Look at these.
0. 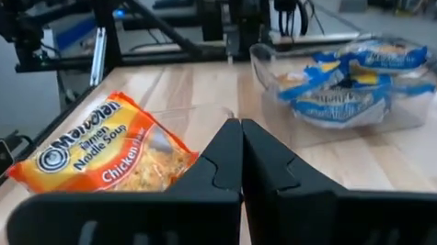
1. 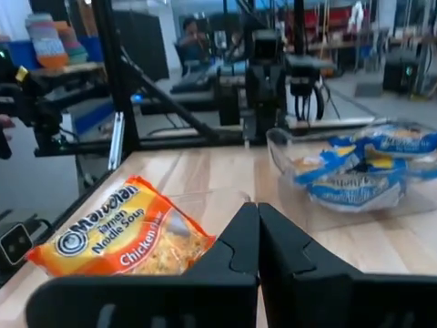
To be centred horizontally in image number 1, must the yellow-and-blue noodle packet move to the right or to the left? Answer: left
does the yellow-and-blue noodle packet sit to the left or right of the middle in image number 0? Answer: right
